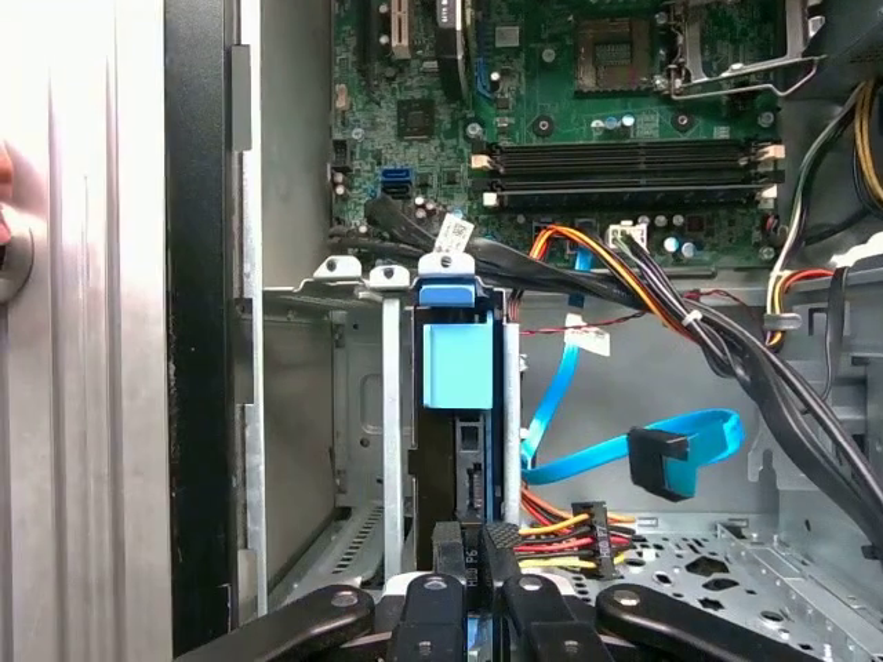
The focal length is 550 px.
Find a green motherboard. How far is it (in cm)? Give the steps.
Position in the image: (553, 76)
Edge pixels: (332, 126), (776, 136)
Span in the image = √((776 − 332)² + (136 − 126)²) = 444 px
Physical span ≈ 24.3 cm
Distance = focal length × physical span ÷ span in the image = 550 × 24.3 ÷ 444 = 30.1 cm
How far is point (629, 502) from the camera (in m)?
0.320
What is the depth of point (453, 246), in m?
0.241
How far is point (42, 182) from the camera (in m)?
0.355
